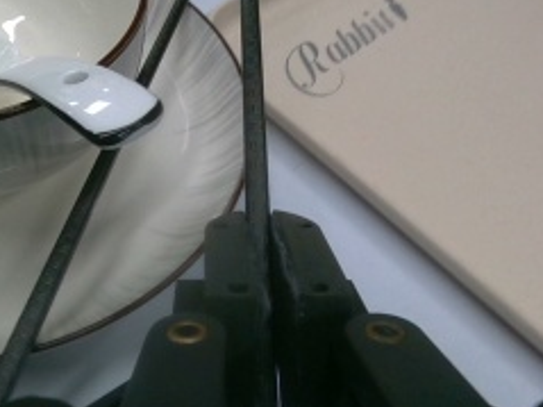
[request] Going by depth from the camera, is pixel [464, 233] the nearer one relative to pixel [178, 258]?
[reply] No
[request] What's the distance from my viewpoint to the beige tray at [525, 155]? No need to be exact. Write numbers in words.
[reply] Two hundred fifty millimetres
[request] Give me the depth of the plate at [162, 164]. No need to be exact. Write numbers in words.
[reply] One hundred eighty-six millimetres
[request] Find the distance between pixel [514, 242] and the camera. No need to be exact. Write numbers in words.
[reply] Two hundred twenty millimetres
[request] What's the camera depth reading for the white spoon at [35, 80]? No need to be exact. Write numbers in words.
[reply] One hundred three millimetres
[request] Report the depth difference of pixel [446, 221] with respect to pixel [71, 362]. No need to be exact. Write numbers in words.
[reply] Seventy millimetres
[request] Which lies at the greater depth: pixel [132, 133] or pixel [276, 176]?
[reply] Pixel [276, 176]
